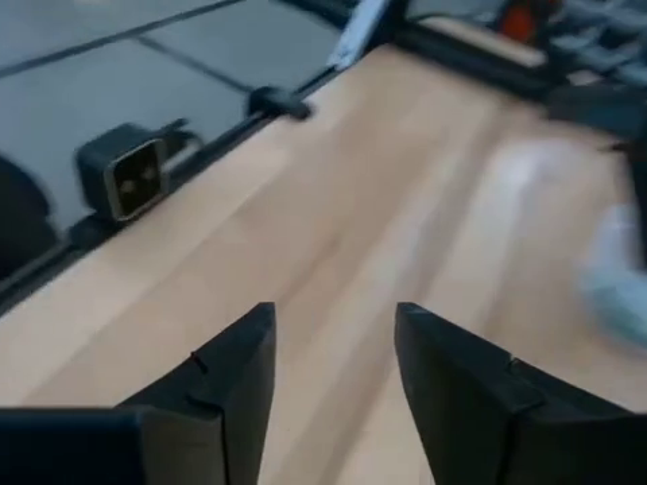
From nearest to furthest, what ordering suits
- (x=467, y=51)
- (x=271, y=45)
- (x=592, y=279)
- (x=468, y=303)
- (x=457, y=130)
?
(x=468, y=303) → (x=592, y=279) → (x=457, y=130) → (x=467, y=51) → (x=271, y=45)

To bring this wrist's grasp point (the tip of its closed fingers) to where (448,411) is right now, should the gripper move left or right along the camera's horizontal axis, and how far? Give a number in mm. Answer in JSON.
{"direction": "right", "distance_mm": 19}

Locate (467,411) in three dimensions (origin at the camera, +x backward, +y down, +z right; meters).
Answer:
(-0.072, 0.028, 0.023)

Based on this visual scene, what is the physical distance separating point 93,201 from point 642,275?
0.342m

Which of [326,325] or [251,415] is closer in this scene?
[251,415]

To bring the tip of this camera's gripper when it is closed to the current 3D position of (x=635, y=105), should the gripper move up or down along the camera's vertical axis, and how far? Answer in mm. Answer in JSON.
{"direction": "up", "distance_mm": 86}

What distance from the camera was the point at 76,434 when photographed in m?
0.033

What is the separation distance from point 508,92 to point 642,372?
1.205 feet

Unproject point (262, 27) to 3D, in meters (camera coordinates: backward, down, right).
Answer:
(-2.643, -1.318, -0.380)

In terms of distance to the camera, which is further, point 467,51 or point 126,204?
point 467,51

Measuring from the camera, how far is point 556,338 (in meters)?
0.286

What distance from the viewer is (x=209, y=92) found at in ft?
6.539

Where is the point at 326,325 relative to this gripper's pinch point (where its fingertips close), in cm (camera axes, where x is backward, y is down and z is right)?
(-14.4, 2.9, -0.1)

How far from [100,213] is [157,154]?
50 millimetres

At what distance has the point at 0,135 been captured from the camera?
1.486 meters

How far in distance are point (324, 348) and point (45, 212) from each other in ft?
1.906

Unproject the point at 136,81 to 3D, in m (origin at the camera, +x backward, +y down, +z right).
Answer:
(-1.913, -0.731, -0.848)

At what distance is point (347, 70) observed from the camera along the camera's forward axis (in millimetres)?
496

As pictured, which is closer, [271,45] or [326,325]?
[326,325]

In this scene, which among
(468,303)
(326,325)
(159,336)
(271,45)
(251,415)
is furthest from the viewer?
(271,45)

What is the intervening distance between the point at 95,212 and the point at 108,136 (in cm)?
4.7

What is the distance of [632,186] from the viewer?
264 millimetres

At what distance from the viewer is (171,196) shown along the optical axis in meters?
0.297

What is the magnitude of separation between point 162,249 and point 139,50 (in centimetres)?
225.4

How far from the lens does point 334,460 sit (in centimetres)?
20.2

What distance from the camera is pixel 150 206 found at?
0.921ft

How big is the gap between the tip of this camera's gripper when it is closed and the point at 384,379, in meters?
0.143
